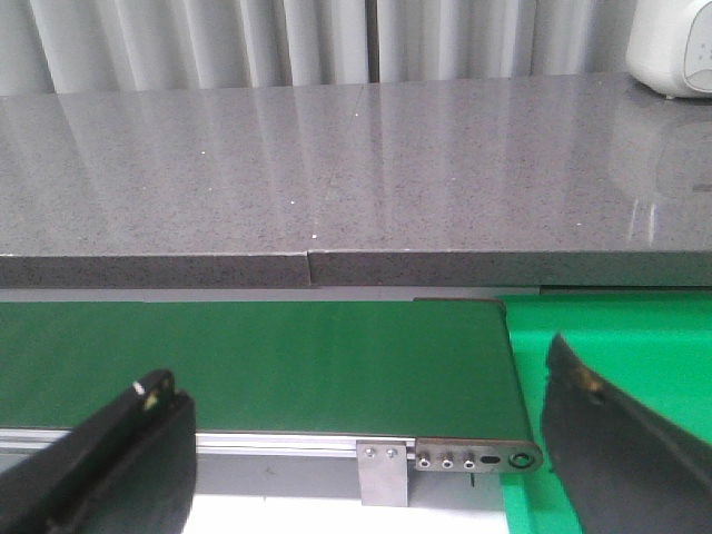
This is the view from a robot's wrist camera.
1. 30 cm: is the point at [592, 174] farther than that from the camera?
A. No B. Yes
B.
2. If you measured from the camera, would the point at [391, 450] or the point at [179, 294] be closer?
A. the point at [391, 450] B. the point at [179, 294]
A.
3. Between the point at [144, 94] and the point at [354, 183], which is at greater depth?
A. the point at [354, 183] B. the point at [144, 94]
B.
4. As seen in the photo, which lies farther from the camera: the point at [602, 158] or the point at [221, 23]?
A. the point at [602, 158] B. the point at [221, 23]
B.
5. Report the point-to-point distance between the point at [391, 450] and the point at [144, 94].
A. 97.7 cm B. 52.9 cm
A.
